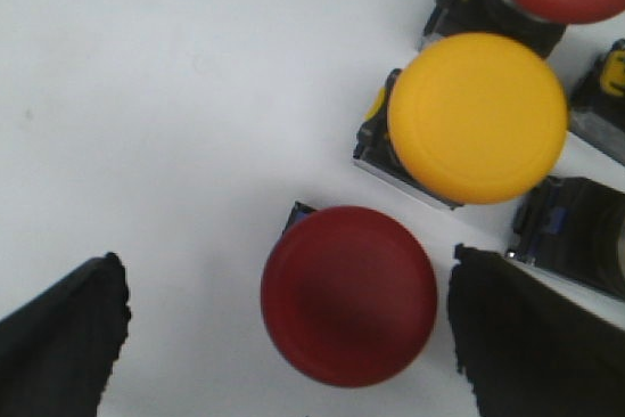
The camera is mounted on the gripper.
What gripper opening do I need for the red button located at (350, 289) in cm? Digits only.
3.8
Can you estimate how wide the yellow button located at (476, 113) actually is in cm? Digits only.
3.7
